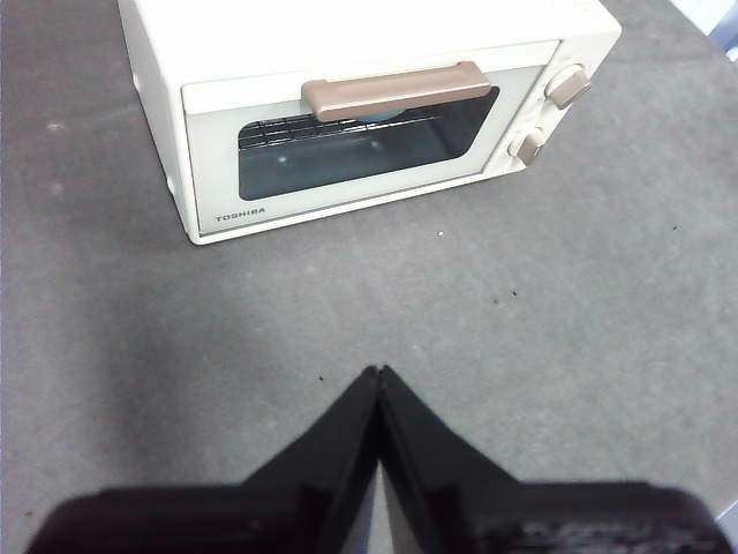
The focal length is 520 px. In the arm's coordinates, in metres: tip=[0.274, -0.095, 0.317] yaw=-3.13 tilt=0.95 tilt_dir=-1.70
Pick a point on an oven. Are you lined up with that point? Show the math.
Oven: at (347, 110)
Going straight down, the gripper lands at: (297, 551)
Error right in the picture ≈ 0.000 m
Error up in the picture ≈ 0.230 m
Picture right, in the arm's axes = (cos(yaw), sin(yaw)) = (cos(-3.13), sin(-3.13)) = (-1.000, -0.012)
Picture up, in the arm's axes = (-sin(yaw), cos(yaw)) = (0.012, -1.000)
Move = error right × picture right + error up × picture up = 0.000 × (-1.000, -0.012) + 0.230 × (0.012, -1.000) = (0.003, -0.230) m
New position = tip + move = (0.274, -0.095) + (0.003, -0.230) = (0.277, -0.325) m
Distance to move = √(0.003² + (-0.230)²) = 0.230 m
Lined up (within 0.02 m)? 0.230 ≥ 0.02, so no
